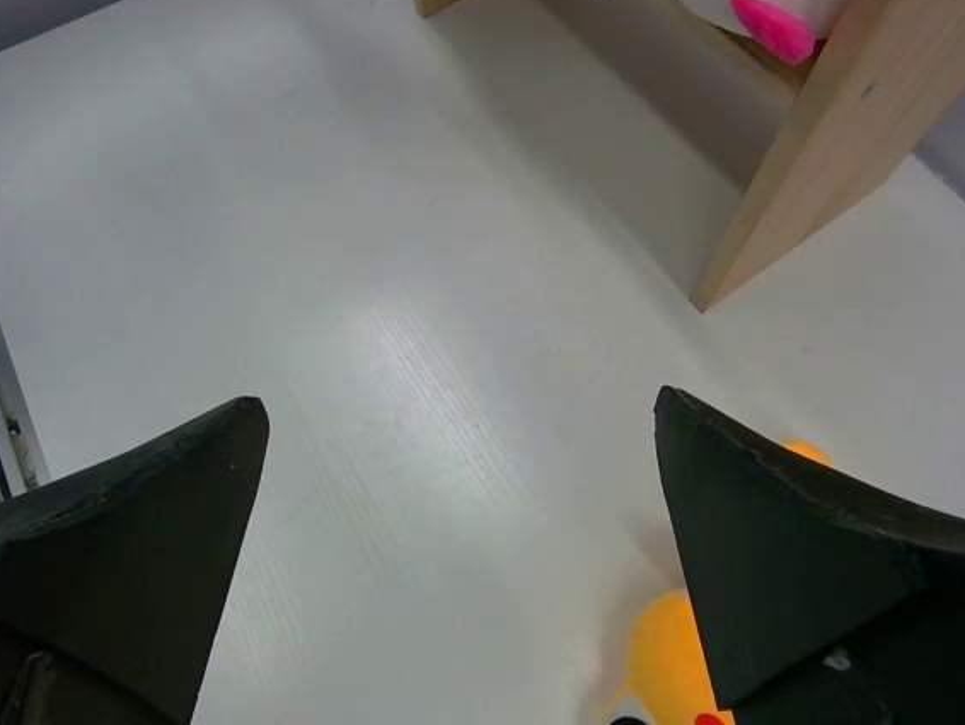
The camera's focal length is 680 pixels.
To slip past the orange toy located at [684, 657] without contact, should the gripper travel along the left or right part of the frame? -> Left
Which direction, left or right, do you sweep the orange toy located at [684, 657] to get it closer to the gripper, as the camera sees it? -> Left
